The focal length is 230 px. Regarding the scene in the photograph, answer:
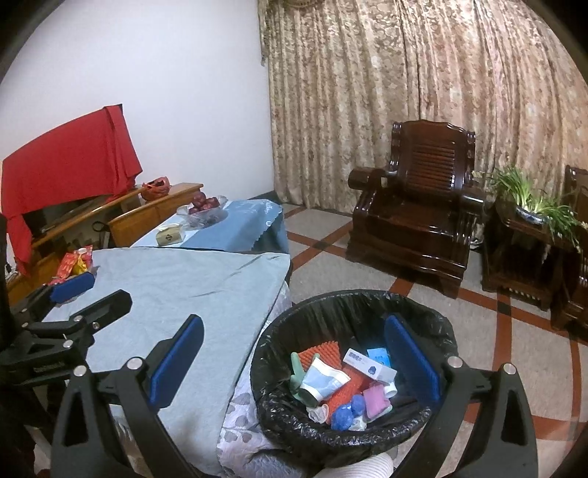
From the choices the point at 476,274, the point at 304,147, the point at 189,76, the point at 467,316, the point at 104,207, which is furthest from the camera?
the point at 304,147

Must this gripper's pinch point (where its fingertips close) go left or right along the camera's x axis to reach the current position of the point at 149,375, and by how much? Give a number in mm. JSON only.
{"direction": "left", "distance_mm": 55}

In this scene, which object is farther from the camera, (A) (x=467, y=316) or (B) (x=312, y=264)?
(B) (x=312, y=264)

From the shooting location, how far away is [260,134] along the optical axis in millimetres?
2446

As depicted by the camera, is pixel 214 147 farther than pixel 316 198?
No

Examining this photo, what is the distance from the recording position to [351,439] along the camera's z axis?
195mm

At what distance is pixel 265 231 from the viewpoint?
4.065 feet

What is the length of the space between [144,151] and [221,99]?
1.003m

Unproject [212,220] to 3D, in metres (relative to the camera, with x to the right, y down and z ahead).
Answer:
(-0.380, -0.141, 1.007)

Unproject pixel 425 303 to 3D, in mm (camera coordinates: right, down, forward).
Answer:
(733, 292, 1085)

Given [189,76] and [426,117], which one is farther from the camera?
[189,76]

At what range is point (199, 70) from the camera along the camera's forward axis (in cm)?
157.7

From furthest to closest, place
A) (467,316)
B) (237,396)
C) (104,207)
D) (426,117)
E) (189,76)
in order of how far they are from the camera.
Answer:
(189,76) > (426,117) > (104,207) > (467,316) > (237,396)

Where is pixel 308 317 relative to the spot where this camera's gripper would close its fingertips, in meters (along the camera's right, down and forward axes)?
(0.028, 0.102, 0.326)

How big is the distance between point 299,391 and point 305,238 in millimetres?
1584

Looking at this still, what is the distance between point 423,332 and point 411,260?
975 mm

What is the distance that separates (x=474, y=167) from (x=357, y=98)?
124.7 centimetres

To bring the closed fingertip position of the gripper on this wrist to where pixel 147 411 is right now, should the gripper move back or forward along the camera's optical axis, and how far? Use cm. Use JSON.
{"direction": "back", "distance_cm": 8.5}

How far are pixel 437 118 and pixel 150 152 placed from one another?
2435mm

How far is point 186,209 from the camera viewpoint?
3.340ft

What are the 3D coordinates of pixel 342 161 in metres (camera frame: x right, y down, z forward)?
(0.499, -0.918, 2.174)

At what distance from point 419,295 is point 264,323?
1067mm

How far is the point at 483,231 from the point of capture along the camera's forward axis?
4.515ft

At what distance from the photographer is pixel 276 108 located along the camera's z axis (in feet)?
7.749

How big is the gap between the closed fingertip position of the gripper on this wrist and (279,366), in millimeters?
273

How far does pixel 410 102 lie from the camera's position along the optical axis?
4.555 feet

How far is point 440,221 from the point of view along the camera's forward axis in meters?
1.194
